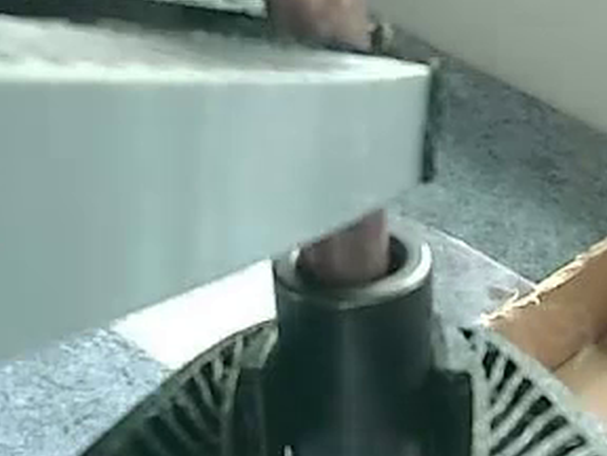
Prompt: Could you estimate how far the spot at pixel (310, 161) is from the camera? Answer in centimetres.
Response: 7.7 centimetres

Prompt: As seen in the photo, which lies farther from the camera: the spot at pixel (171, 197) or the spot at pixel (338, 454)?
Response: The spot at pixel (338, 454)

Prompt: Kindly provide the distance between the sleeve near (353, 378) and the spot at pixel (171, 197). Answer in centimetres.
Response: 5.1 centimetres

Prompt: What's the z-distance of the sleeve near (353, 378) from the camera? Answer in centimetres.
Response: 10.9 centimetres

Prompt: Distance of the spot at pixel (209, 131) from the lens? Answer in centimetres.
Response: 6.5 centimetres

Prompt: Can you tell how far the spot at pixel (584, 345) is from the camera? Answer in centimetres.
Response: 34.0 centimetres

Prompt: ok so the spot at pixel (519, 104) and the spot at pixel (559, 452), which one is further away from the camera in this shot
Response: The spot at pixel (519, 104)

Prompt: Measure how far the spot at pixel (519, 104) and the spot at pixel (338, 454) are from each other. Answer in centimetres.
Response: 41.9 centimetres

